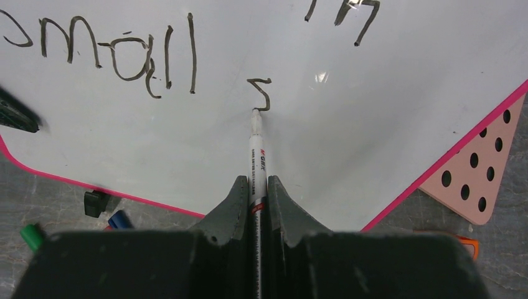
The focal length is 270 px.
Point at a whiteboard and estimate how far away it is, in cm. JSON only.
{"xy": [378, 103], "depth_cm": 17.4}
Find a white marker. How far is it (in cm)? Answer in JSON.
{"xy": [257, 180], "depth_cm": 12.5}
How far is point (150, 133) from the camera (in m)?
0.21
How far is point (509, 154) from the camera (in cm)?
37.6
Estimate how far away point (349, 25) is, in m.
0.14
